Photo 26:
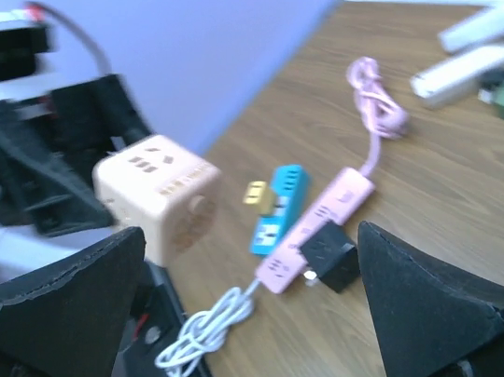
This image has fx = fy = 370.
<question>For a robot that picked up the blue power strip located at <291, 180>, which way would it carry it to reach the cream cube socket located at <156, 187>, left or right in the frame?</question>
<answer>Left.</answer>
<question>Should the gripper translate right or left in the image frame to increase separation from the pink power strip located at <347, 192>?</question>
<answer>Left.</answer>
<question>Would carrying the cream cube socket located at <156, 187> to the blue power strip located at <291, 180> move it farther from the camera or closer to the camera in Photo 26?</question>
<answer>Farther.</answer>
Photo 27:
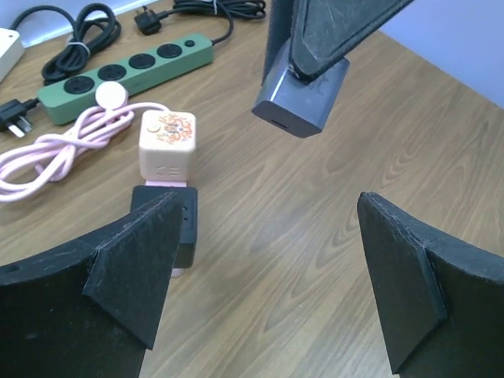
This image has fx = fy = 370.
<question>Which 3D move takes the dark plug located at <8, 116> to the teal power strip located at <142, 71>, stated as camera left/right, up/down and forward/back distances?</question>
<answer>Right: 125mm / up: 70mm / forward: 80mm.</answer>
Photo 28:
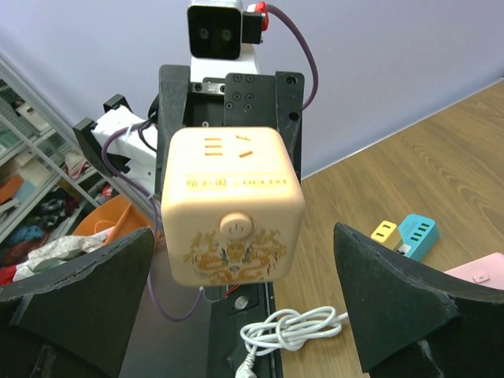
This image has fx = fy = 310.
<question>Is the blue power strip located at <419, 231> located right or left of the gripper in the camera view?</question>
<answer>Right.</answer>
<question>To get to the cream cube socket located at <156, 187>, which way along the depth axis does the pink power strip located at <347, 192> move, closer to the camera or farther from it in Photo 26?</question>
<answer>Closer.</answer>
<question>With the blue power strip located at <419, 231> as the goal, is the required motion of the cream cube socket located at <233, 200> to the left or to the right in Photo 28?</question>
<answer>Right.</answer>
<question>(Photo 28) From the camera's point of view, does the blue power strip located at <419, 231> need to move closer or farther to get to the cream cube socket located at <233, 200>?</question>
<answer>Closer.</answer>
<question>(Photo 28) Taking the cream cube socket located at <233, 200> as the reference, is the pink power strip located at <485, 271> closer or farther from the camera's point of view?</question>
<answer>Farther.</answer>
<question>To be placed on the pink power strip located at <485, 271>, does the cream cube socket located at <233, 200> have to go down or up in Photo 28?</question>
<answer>Down.</answer>
